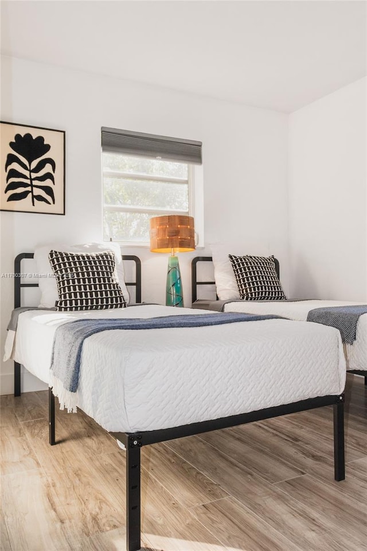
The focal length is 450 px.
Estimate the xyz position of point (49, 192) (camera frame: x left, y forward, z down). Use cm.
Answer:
(102, 342, -63)

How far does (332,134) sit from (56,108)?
2.40 m

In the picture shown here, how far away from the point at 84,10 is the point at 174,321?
205 centimetres

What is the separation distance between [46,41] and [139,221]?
153 centimetres

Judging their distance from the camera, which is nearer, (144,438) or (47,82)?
(144,438)

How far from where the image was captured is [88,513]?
1537 mm

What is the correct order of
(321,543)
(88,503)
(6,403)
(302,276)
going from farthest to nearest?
(302,276)
(6,403)
(88,503)
(321,543)

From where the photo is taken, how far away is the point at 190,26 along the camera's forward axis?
292 centimetres

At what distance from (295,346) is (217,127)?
296 centimetres

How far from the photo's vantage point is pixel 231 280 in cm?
371

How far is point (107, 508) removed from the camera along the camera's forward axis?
1.57 meters

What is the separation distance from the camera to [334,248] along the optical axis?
406cm

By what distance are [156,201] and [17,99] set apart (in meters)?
1.37

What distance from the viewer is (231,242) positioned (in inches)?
163

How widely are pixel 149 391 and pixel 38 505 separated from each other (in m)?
0.67

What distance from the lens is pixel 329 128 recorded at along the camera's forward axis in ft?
13.4

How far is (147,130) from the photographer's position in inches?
151

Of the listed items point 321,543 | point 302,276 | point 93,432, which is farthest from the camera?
point 302,276

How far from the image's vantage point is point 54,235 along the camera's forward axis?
3.44 metres

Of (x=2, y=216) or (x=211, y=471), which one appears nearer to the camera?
(x=211, y=471)

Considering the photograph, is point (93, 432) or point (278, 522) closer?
point (278, 522)

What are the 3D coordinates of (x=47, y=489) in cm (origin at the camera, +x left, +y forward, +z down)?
(52, 173, 82)

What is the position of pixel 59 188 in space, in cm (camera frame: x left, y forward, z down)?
(96, 345, -67)
